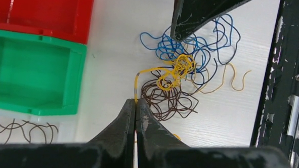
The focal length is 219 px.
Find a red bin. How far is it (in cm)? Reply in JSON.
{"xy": [40, 0], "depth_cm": 40.9}
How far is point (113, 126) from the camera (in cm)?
9.3
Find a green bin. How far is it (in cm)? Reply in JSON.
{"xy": [73, 78], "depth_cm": 36.5}
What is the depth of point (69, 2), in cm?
40.5
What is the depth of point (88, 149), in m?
0.033
